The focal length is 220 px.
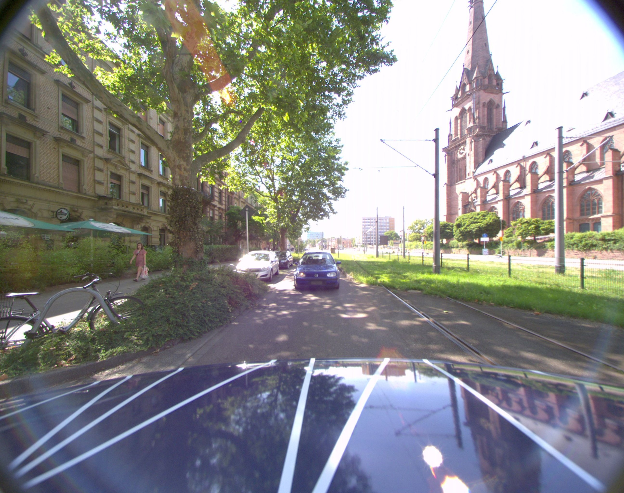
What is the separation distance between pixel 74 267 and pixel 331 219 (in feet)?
68.3

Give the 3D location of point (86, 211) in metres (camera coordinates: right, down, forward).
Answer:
(-15.27, -2.53, 14.74)

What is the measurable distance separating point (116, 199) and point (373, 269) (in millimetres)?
20898

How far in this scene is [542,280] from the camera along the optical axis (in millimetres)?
10139

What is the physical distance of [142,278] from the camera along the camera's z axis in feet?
33.1

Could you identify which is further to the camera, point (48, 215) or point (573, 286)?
point (48, 215)

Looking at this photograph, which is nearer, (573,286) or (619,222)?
(573,286)

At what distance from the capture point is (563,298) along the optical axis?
6224 mm

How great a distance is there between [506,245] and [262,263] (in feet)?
133

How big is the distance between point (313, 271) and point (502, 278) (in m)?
9.07

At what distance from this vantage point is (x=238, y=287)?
6.56m

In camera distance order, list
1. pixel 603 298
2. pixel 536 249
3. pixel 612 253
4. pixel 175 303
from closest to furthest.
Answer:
pixel 175 303 < pixel 603 298 < pixel 612 253 < pixel 536 249

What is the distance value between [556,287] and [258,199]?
4837 cm

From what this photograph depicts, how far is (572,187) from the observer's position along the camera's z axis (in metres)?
36.9

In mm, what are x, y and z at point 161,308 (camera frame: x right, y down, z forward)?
(-2879, 1132, 4162)

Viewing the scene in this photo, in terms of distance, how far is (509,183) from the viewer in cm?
4712

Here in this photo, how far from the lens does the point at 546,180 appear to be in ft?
142

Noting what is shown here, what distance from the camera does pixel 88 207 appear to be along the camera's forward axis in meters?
15.0

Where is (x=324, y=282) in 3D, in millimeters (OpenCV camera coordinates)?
(398, 1233, 7993)

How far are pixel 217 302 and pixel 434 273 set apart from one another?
10321mm

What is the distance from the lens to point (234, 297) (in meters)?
5.46

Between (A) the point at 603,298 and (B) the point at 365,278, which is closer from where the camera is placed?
(A) the point at 603,298

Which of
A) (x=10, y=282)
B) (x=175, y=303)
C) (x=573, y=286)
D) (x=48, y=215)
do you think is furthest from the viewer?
(x=48, y=215)
